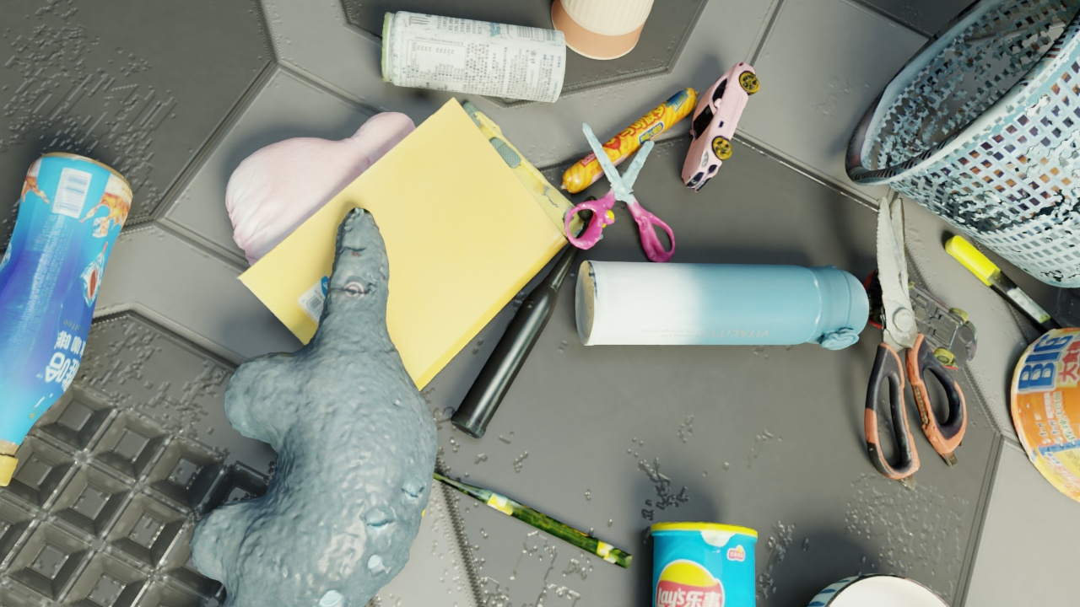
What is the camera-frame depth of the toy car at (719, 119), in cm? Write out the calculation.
Edges: (741, 63), (690, 188)
Actual size across the view ≈ 11.5 cm
Size in pixels = √((741 - 690)² + (188 - 63)²) = 135 px
Focal length ≈ 770 px
Distance = focal length × actual size / size in pixels = 770 × 11.5 / 135 = 65.6 cm
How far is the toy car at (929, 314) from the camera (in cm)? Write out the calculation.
Edges: (863, 283), (976, 348)
Actual size across the view ≈ 10.7 cm
Size in pixels = √((976 - 863)² + (348 - 283)²) = 130 px
Distance = focal length × actual size / size in pixels = 770 × 10.7 / 130 = 63.4 cm
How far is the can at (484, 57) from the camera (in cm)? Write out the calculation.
Edges: (381, 46), (565, 68)
Actual size across the view ≈ 15.2 cm
Size in pixels = √((565 - 381)² + (68 - 46)²) = 185 px
Distance = focal length × actual size / size in pixels = 770 × 15.2 / 185 = 63.3 cm
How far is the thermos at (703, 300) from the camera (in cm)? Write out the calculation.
Edges: (574, 302), (869, 309)
Actual size across the view ≈ 22.6 cm
Size in pixels = √((869 - 574)² + (309 - 302)²) = 295 px
Distance = focal length × actual size / size in pixels = 770 × 22.6 / 295 = 59.0 cm
